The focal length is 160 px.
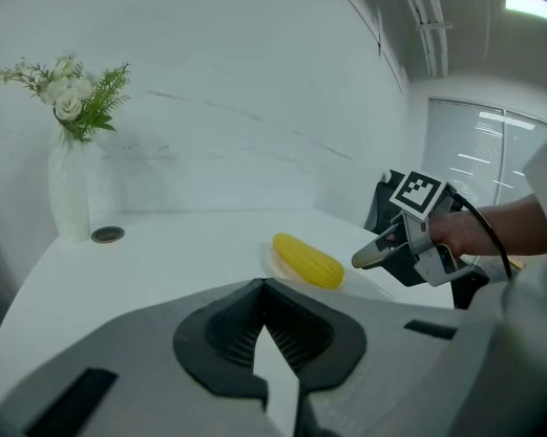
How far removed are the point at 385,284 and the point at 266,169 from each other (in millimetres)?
495

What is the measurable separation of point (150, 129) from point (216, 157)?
0.201 meters

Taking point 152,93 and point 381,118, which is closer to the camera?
point 152,93

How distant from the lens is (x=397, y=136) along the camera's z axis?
1.433 metres

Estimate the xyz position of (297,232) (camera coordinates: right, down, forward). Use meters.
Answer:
(0.073, 0.042, 0.482)

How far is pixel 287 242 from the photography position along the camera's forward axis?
32.0cm

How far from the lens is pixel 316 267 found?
0.255 m

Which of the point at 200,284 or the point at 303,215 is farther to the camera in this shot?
the point at 303,215

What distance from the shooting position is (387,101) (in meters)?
1.046

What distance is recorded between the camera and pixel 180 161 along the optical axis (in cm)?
37.6

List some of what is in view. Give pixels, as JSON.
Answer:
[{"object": "small dark round disc", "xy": [109, 235]}]

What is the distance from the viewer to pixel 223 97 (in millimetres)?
369

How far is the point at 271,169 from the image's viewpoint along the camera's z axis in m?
0.573

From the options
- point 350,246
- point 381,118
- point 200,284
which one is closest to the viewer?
point 200,284

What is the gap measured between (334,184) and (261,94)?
62.9cm

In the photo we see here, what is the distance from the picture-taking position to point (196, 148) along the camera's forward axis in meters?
0.389

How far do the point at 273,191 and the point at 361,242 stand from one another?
370 millimetres

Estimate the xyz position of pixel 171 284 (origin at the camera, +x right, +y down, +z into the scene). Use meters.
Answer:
(-0.147, 0.100, 0.200)
